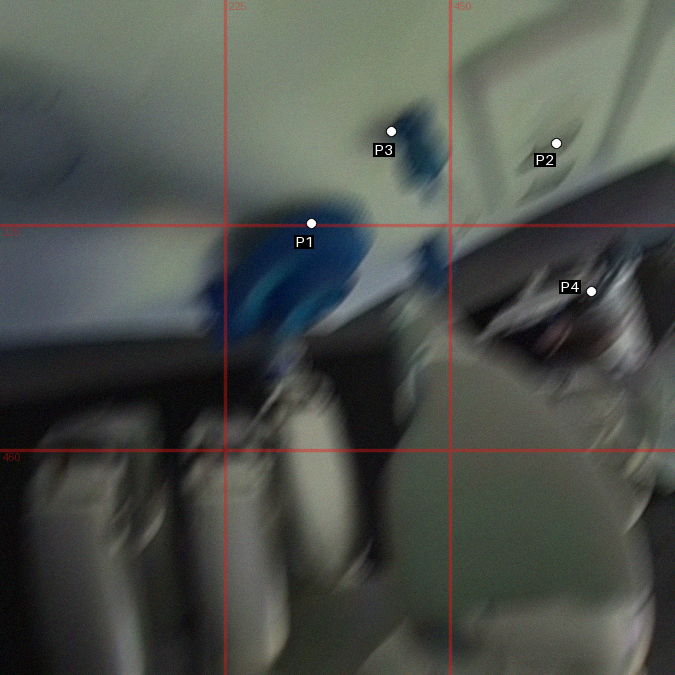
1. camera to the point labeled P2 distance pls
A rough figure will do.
12 cm.
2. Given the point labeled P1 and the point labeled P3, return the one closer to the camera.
The point labeled P3.
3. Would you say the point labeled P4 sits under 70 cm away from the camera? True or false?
False.
